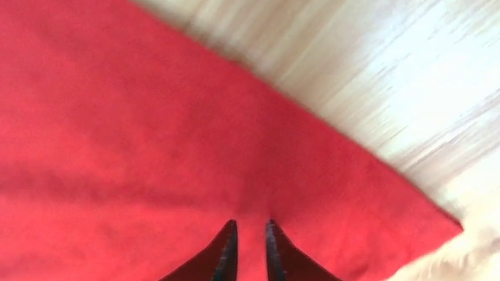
- So how far away from us is the red cloth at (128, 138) in this picture (cm)? Answer in JSON.
- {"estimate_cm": 14.6}
- Is the red cloth to your left, gripper-wise? Answer in JSON.
- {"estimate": true}
